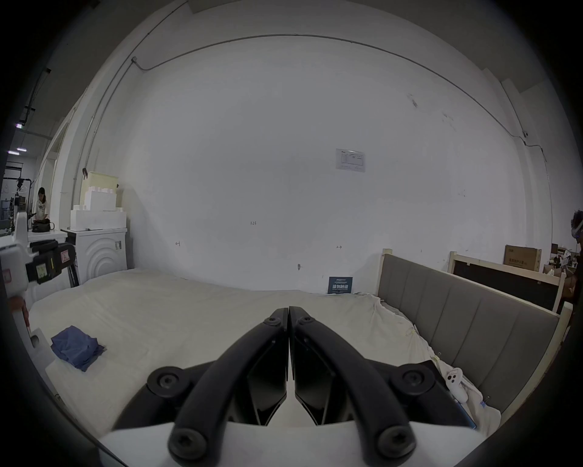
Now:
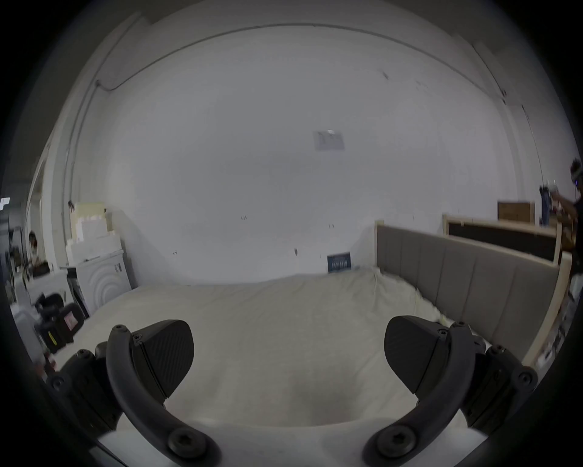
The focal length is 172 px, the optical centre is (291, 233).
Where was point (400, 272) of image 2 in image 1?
[400, 305]
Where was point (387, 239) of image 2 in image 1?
[393, 269]
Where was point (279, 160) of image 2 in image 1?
[299, 172]
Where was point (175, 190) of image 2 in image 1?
[190, 182]
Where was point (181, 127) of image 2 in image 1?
[208, 121]
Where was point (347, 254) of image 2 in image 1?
[349, 279]
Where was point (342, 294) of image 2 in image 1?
[338, 318]
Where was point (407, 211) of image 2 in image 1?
[417, 244]
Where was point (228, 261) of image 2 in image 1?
[229, 263]
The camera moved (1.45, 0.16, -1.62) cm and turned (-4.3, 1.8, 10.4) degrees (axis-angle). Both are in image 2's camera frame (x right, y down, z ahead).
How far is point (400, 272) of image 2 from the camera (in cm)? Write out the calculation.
Same point in image 1: (400, 305)
Lens distortion: too large to triangulate
Estimated depth: about 82.0 cm
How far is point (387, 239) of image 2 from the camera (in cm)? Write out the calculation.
Same point in image 1: (393, 269)
Lens distortion: too large to triangulate
Estimated depth: about 96.1 cm
